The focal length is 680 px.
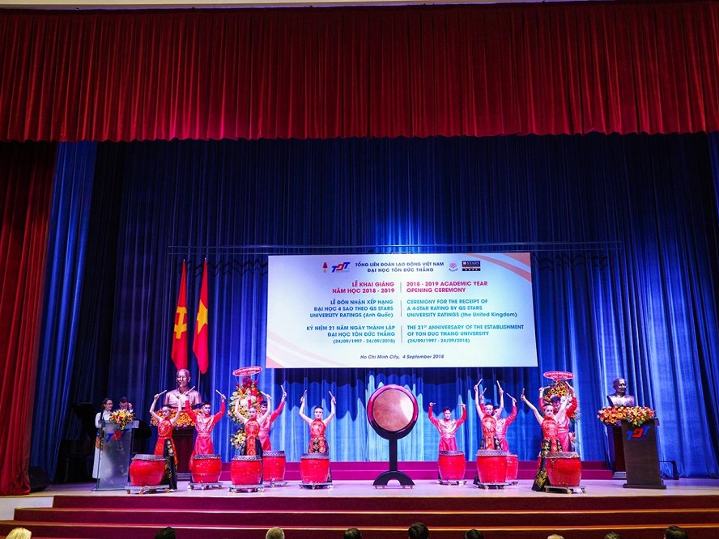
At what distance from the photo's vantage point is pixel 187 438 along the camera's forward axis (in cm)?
870

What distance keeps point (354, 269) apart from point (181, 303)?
2.54 metres

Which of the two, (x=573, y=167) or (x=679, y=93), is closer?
(x=679, y=93)

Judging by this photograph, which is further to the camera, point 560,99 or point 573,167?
point 573,167

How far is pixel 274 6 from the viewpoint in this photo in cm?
729

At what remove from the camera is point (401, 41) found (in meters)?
7.18

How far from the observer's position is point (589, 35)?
23.2 ft

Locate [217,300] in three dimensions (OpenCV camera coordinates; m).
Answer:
(-2.09, 0.46, 10.02)

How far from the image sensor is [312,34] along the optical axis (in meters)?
7.24

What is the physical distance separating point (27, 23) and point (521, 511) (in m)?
6.96

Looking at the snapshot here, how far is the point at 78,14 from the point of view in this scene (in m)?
7.34

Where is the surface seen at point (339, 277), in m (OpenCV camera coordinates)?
(-0.28, 0.12, 9.61)

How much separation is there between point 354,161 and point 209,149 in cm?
227

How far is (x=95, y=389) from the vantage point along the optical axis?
9.61m

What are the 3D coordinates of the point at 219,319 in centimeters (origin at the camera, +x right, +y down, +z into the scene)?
(-206, 73, 997)

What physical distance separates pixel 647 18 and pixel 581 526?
511 centimetres

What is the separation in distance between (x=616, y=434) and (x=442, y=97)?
477 cm

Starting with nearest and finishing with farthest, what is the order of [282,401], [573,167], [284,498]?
[284,498], [282,401], [573,167]

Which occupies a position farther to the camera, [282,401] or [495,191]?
[495,191]

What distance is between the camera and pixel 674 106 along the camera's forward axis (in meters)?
6.82

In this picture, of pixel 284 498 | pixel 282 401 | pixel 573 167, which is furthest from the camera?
pixel 573 167

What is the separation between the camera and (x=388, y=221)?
1011 centimetres

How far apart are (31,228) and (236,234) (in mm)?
3342
